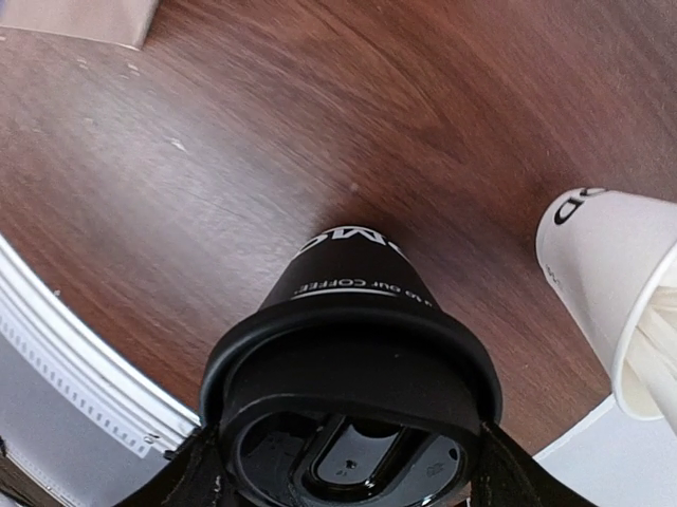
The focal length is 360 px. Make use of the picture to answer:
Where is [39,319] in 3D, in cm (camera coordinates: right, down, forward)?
(-28.7, 6.5, 25.0)

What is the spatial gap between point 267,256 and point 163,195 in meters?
0.076

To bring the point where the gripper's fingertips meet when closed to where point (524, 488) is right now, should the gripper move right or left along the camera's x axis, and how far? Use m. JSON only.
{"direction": "right", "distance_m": 0.035}

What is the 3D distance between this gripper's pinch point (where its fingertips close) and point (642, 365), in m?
0.106

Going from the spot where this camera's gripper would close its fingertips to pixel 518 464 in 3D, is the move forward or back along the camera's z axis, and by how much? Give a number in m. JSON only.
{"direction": "back", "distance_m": 0.030}

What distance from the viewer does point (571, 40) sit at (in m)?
0.149

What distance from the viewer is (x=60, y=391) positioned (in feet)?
0.918

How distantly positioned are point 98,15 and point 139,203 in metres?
0.119

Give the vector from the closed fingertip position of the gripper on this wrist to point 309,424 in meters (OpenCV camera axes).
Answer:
(-0.010, -0.014, -0.015)

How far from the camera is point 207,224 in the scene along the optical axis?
204mm

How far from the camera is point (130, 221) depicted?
208 mm

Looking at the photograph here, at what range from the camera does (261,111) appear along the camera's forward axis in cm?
18.0

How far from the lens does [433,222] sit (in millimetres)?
193

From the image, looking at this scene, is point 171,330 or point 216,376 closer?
point 216,376

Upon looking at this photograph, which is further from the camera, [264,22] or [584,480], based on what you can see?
[584,480]

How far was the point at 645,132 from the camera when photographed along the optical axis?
160 mm

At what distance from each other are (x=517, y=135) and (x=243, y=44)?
0.156m

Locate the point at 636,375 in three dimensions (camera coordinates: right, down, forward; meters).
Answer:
(0.108, 0.046, 0.096)

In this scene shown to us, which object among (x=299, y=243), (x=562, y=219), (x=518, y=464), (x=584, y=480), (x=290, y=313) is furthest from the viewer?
(x=584, y=480)

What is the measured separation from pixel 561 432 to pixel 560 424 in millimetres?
13

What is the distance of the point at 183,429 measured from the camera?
27.1 centimetres

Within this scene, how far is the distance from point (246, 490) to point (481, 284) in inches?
6.68

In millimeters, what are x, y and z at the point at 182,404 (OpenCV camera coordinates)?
(-135, 128, 261)

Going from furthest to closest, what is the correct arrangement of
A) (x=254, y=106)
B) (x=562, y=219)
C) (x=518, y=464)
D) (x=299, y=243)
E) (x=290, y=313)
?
(x=299, y=243)
(x=254, y=106)
(x=562, y=219)
(x=290, y=313)
(x=518, y=464)

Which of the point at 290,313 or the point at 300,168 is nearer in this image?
the point at 290,313

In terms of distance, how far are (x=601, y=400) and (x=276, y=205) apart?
11.68 inches

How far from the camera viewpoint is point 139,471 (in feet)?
1.019
